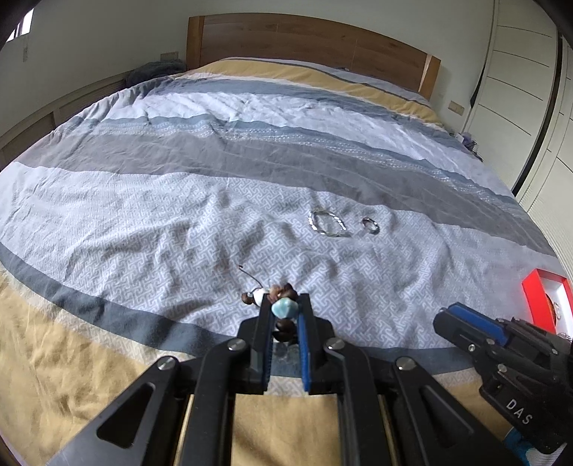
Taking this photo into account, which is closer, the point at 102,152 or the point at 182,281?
the point at 182,281

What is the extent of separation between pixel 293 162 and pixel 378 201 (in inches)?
5.13

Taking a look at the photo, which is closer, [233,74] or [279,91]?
[279,91]

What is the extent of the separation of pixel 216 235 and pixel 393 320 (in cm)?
16.7

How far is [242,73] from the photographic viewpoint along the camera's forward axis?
0.972 meters

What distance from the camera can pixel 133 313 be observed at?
131 mm

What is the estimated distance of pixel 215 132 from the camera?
1.227 ft

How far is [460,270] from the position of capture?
21.2 cm

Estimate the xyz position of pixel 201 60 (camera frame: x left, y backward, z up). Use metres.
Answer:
(0.616, -1.246, 1.266)

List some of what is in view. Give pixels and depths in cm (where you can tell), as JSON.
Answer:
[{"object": "twisted silver bangle", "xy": [328, 223]}, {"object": "striped bedspread", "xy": [215, 145], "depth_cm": 33.3}, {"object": "red jewelry box", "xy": [547, 300]}, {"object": "beaded bracelet", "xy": [286, 309]}, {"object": "wooden headboard", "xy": [312, 44], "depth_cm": 115.9}, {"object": "plain silver ring", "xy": [371, 226]}]

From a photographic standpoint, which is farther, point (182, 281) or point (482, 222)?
point (482, 222)

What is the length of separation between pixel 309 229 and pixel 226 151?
19.2 centimetres

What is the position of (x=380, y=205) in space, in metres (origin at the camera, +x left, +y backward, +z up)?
(-0.116, -0.268, 0.035)

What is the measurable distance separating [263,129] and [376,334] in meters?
0.396

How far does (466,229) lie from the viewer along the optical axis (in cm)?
27.4

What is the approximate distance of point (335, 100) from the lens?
761mm

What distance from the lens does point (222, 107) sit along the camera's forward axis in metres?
0.507

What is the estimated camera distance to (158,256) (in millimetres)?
169
